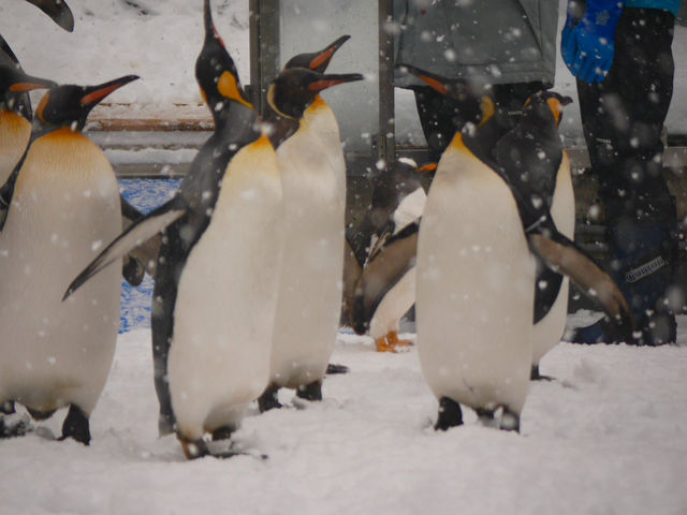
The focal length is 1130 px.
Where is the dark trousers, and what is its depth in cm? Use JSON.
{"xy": [636, 155], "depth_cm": 328.1}
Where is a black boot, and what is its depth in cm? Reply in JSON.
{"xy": [641, 270], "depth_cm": 327.3}
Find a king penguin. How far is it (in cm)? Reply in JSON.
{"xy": [490, 262], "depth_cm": 209.4}
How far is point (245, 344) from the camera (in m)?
2.025
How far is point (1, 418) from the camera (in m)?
2.117
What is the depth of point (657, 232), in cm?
328.5
